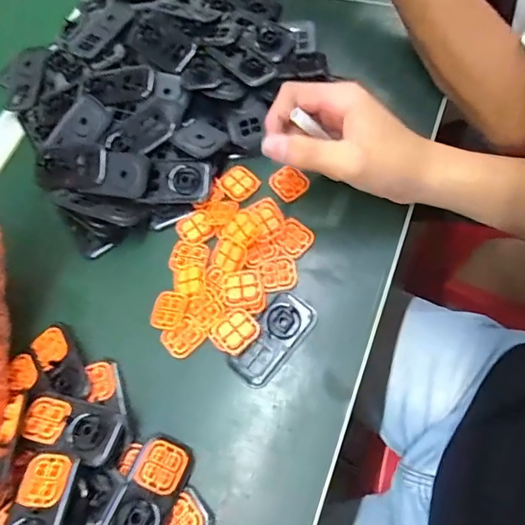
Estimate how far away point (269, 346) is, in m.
0.356
